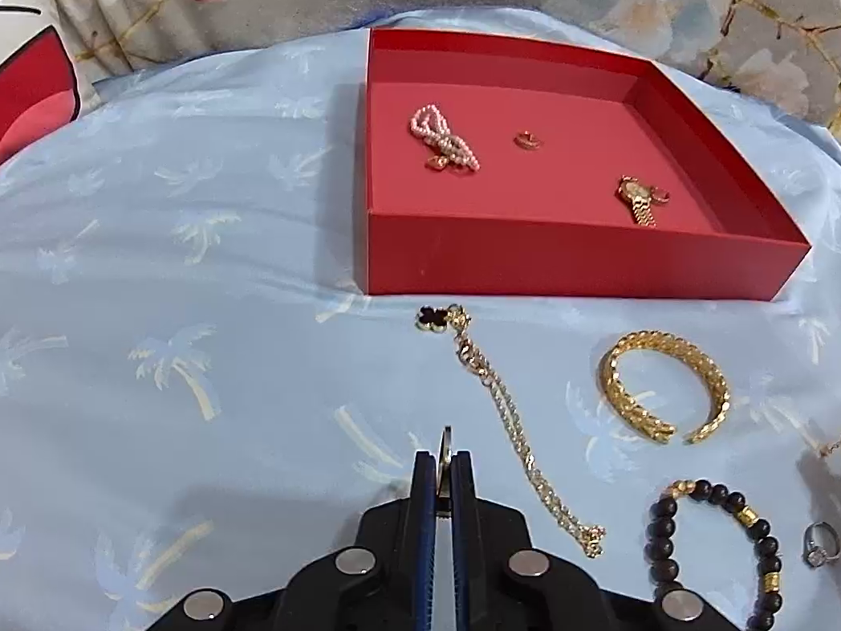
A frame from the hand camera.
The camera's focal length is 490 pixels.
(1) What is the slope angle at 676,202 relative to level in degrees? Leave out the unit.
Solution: 9
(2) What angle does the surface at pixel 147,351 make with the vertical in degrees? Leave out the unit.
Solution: 90
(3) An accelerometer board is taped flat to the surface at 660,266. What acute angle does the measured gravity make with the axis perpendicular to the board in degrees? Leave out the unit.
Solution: 86
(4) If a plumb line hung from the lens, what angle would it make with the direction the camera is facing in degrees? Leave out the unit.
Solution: 46
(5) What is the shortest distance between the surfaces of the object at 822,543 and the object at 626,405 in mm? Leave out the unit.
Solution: 61
